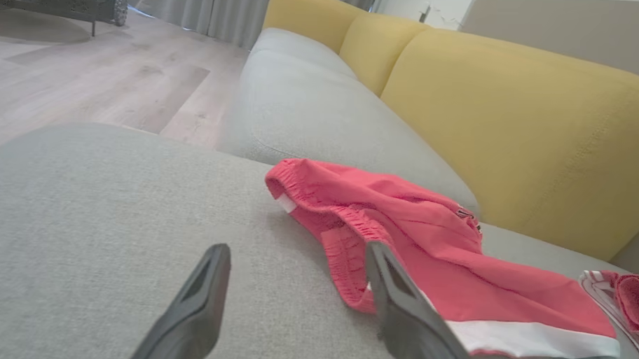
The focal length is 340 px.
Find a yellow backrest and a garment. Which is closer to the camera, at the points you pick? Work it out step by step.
Yellow backrest: at (567, 139), depth ≈ 64.4 cm
Garment: at (520, 312), depth ≈ 30.0 cm
Compare the depths: 30.0 < 64.4
Answer: garment
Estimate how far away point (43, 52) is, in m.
1.558
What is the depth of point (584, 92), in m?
0.645
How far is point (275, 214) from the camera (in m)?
0.343
